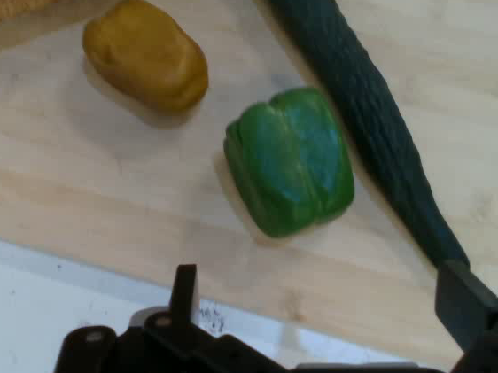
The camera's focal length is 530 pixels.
Teleop here, how wide is the yellow vegetable so I can set the jaws? approximately 5.8cm
Longest side of the yellow vegetable — how long? approximately 8.3cm
Depth reading at the yellow vegetable? approximately 34.8cm
